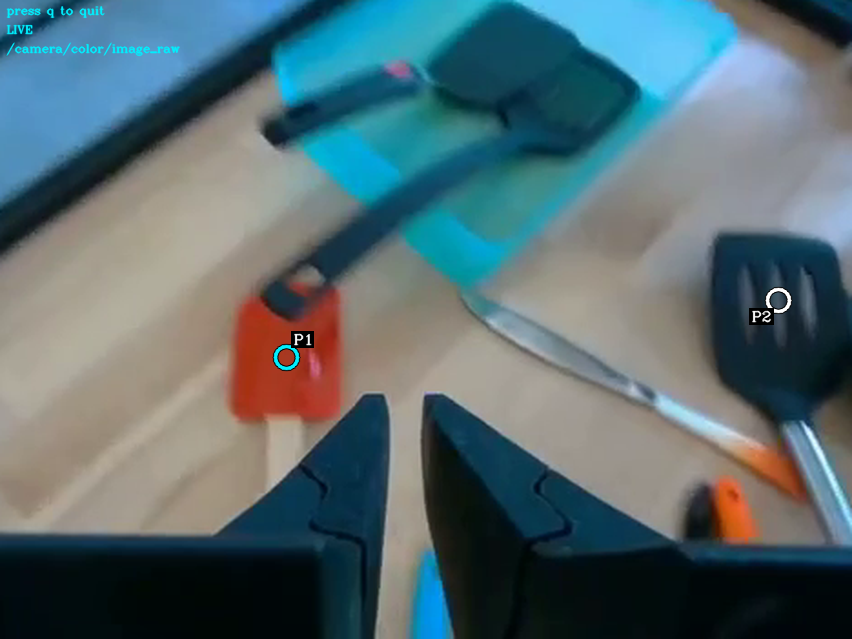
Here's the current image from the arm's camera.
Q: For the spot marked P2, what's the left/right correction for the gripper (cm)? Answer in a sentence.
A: My estimate is 24.8 cm right.
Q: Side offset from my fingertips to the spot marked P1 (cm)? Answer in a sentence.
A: It comes to 4.5 cm left.
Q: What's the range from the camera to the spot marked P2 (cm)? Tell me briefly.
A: About 34.9 cm.
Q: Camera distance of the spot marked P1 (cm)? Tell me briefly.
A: Depth: 34.0 cm.
